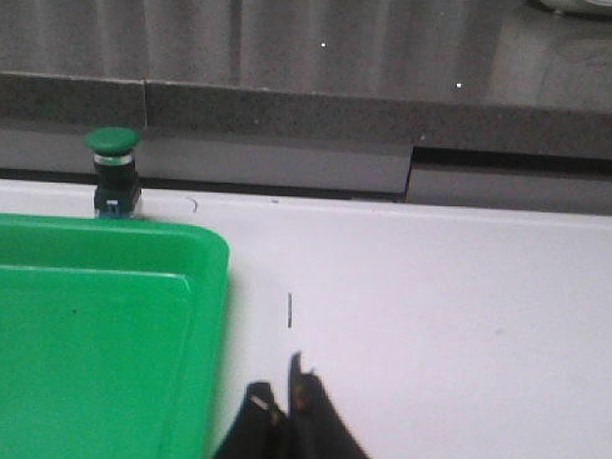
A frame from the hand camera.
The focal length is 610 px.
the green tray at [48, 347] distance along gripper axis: 22 cm
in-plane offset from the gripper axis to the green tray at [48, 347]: Left by 14 cm and down by 10 cm
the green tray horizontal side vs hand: Left
